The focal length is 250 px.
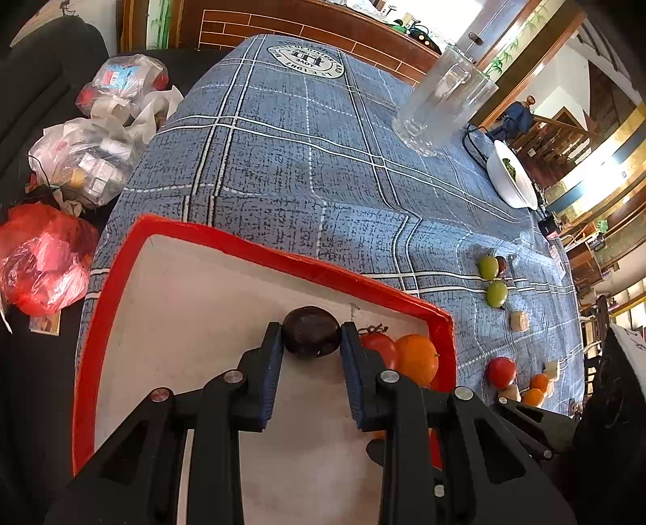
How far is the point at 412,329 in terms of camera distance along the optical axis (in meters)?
0.161

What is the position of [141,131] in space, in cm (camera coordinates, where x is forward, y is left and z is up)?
(42.8, 40.3, 31.9)

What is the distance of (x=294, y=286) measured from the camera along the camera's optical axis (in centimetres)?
13.3

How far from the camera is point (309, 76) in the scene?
0.268 meters

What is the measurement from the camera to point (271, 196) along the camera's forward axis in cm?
15.1

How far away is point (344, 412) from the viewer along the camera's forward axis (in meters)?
0.125

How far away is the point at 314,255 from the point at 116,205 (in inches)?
5.61

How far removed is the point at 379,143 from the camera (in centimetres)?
25.4

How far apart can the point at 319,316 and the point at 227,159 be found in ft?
0.426

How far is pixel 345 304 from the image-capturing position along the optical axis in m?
0.146

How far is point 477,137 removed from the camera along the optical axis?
42.8 cm

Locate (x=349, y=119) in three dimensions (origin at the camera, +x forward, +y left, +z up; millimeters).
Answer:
(254, -46, 171)

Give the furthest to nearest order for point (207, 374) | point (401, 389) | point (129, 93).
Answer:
point (129, 93) → point (207, 374) → point (401, 389)

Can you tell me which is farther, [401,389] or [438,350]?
[438,350]

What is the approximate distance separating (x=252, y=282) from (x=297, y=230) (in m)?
0.049

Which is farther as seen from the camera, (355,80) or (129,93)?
(129,93)
